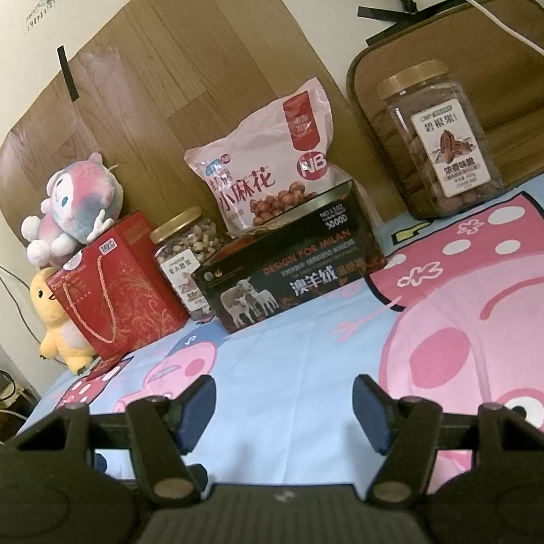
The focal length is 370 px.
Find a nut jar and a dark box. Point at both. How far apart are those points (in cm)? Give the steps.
Nut jar: at (433, 114), depth ~ 33.0 cm
Dark box: at (321, 246), depth ~ 36.5 cm
Gap across the image ~ 18.4 cm
Depth gap = 36.5 - 33.0 = 3.5 cm
Total distance = sqrt(gap across the image**2 + depth gap**2) = sqrt(18.4**2 + 3.5**2) = 18.7 cm
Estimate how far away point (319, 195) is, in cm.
47.2
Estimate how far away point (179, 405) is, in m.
0.10
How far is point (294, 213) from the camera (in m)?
0.48
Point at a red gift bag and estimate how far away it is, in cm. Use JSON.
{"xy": [112, 289], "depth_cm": 54.8}
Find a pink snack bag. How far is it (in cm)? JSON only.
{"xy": [268, 166], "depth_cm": 48.7}
